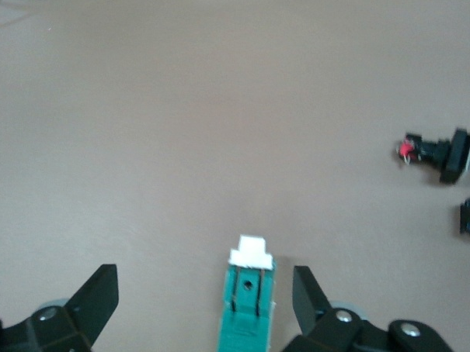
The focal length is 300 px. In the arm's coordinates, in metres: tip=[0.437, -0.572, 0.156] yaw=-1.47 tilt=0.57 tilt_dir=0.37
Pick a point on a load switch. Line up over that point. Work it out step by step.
Load switch: at (246, 307)
Where the gripper would land: (235, 296)
Error right in the image: about 0.009 m
Error up in the image: about -0.009 m
Image right, in the arm's axes = (cos(yaw), sin(yaw)) = (cos(-1.47), sin(-1.47)) = (0.101, -0.995)
Image up, in the arm's axes = (-sin(yaw), cos(yaw)) = (0.995, 0.101)
Move = error right * image right + error up * image up = 0.009 * (0.101, -0.995) + (-0.009) * (0.995, 0.101) = (-0.008, -0.010) m
New position = tip + move = (0.437, -0.572) + (-0.008, -0.010) = (0.429, -0.582) m
Length of the move = sqrt((-0.008)^2 + (-0.010)^2) = 0.013 m
Lined up to begin with (within 0.02 m)? 0.013 < 0.02, so yes
